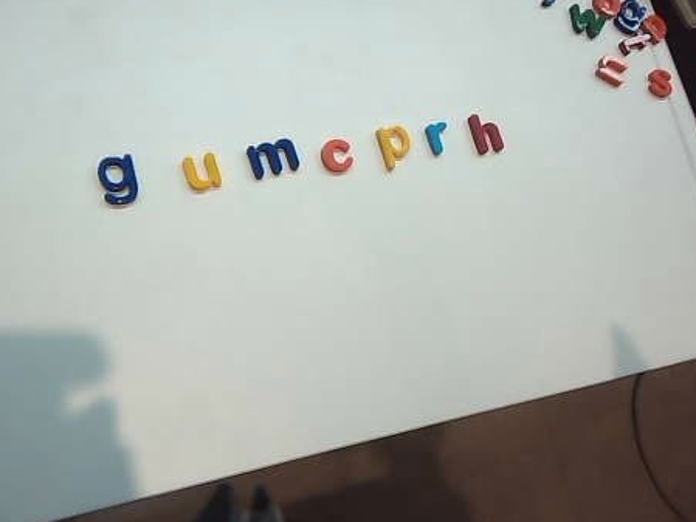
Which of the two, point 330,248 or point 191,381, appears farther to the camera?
point 330,248

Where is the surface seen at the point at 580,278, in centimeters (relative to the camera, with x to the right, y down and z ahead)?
(17.5, 1.2, 54.3)

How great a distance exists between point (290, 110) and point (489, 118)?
16.0 centimetres

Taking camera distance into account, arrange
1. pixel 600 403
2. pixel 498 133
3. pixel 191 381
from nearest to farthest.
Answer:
pixel 191 381
pixel 498 133
pixel 600 403

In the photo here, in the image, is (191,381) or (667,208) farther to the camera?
(667,208)

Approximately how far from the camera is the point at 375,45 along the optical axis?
0.534 m

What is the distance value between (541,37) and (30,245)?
427 millimetres

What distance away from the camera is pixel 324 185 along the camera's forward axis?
1.623ft

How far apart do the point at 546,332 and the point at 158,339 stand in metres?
0.275

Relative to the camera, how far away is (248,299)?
45.9cm

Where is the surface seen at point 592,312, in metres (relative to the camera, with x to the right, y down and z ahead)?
(0.182, 0.038, 0.539)

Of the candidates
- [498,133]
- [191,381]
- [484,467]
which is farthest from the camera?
[484,467]

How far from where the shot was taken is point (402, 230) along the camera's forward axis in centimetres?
50.6

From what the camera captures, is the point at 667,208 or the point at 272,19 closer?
the point at 272,19

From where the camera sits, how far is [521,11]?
58.6 centimetres

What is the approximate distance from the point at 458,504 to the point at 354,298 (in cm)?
85.9

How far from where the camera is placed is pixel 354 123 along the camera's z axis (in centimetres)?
51.3

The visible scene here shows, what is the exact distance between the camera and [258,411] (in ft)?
1.460

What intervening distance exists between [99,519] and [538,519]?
2.407 ft

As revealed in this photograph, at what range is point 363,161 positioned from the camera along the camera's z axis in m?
0.508

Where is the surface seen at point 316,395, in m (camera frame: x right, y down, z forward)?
(-0.020, 0.087, 0.459)

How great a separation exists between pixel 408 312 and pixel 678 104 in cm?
31.7

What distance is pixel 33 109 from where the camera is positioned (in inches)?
17.43
